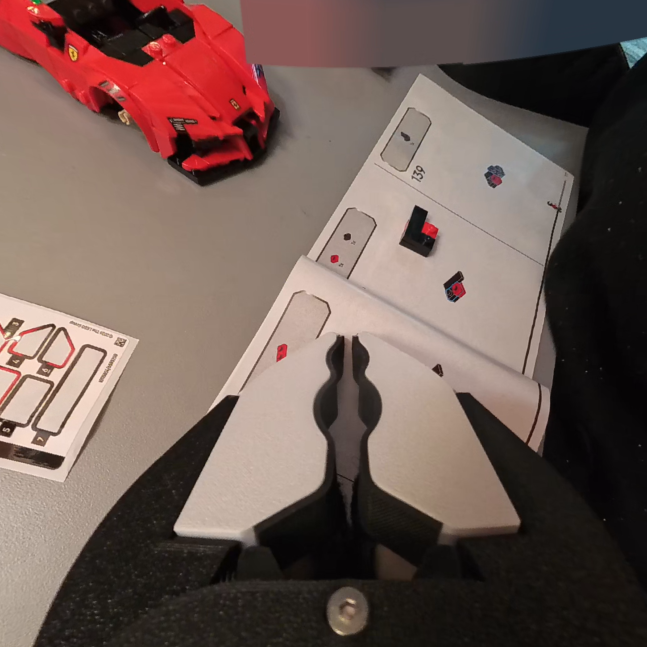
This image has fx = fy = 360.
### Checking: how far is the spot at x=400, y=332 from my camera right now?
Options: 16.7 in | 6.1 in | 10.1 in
6.1 in

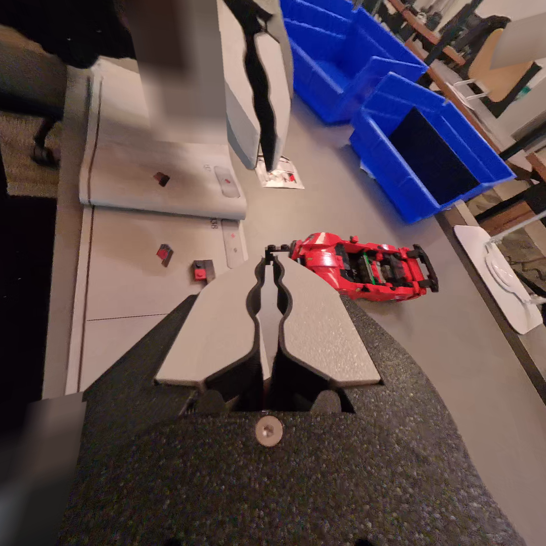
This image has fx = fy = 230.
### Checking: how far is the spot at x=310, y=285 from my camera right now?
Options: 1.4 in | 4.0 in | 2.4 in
4.0 in

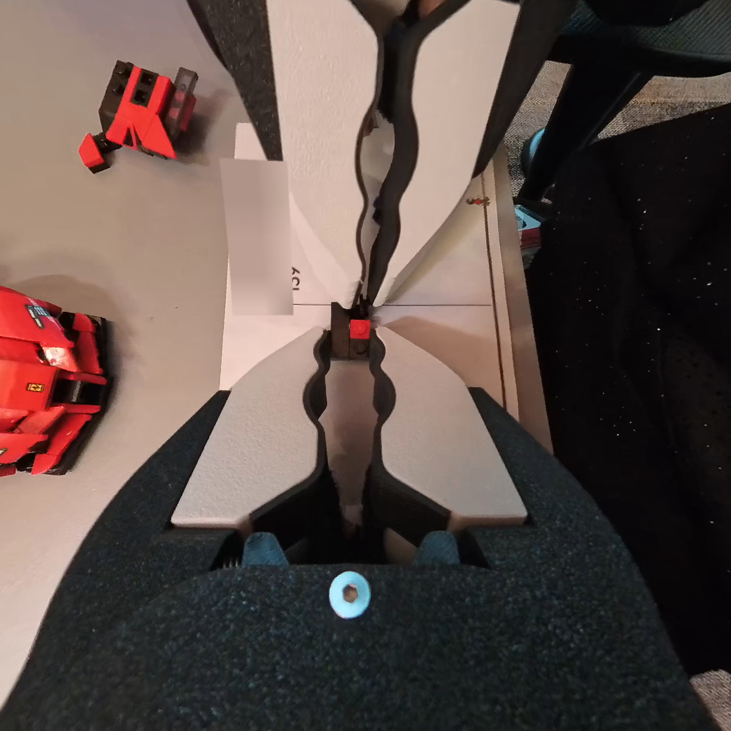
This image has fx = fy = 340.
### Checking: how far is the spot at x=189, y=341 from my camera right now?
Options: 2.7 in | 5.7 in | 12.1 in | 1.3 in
5.7 in

